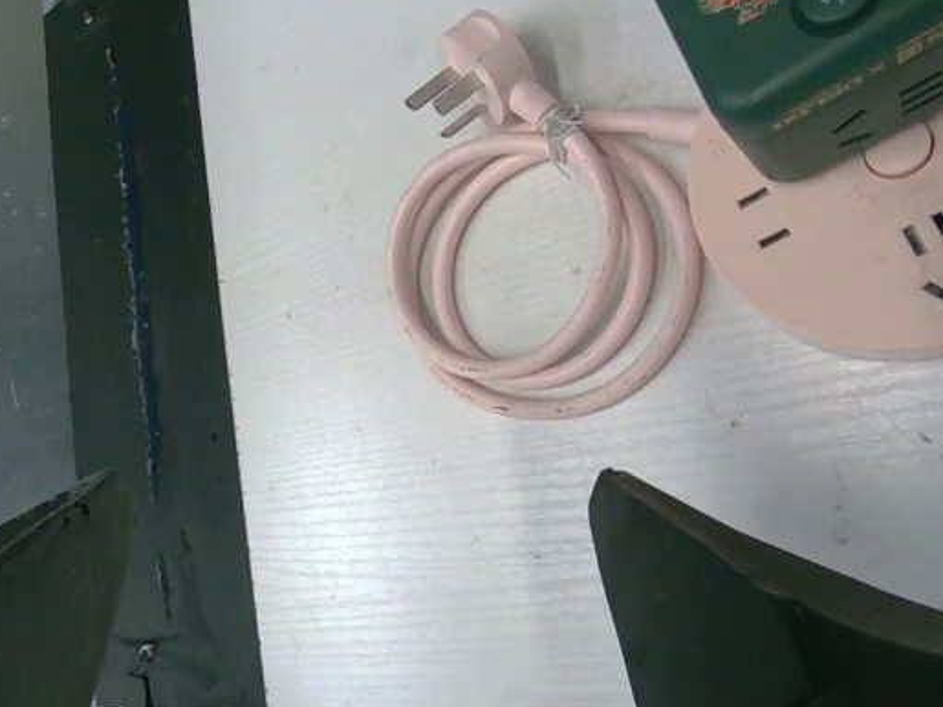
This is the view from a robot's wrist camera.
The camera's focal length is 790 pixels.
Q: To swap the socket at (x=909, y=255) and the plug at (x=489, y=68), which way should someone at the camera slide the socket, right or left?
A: left
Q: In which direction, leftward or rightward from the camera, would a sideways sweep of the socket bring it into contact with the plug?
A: leftward
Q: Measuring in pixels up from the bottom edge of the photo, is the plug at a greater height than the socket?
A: yes
